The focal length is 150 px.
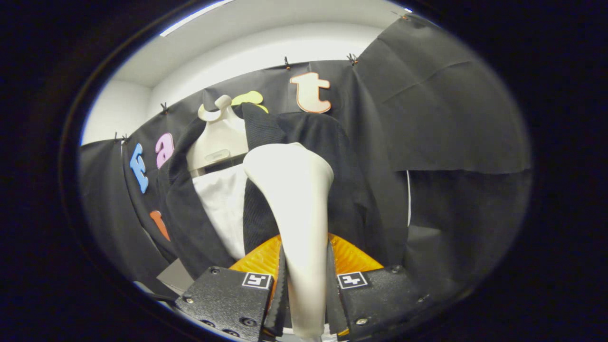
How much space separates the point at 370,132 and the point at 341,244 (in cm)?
71.0

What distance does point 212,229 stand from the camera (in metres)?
0.187

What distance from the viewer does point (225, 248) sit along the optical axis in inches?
7.38

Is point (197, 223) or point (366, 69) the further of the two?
point (366, 69)

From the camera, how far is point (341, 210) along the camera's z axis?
197 mm

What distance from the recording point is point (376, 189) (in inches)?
27.63

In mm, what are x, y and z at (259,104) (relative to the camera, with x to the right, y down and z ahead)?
(-236, -380, 646)

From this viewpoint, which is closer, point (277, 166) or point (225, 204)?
point (277, 166)

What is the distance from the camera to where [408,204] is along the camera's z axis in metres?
0.652

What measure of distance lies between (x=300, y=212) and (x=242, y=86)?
32.39 inches

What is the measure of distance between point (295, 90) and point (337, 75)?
27.7 cm

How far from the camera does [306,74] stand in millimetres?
644

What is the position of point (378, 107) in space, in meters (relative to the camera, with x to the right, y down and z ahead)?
(0.343, -0.366, 0.624)

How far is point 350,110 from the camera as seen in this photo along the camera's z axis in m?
0.694

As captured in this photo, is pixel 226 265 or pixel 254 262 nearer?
pixel 254 262

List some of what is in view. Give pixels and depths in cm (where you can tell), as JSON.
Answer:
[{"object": "white shirt", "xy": [223, 204], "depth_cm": 19.9}, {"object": "garment steamer", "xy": [297, 199], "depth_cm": 11.8}, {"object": "dark jacket", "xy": [327, 156]}, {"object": "pale mannequin bust", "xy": [216, 137], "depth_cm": 21.3}]

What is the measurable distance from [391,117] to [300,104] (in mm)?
427

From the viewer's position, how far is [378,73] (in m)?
0.520
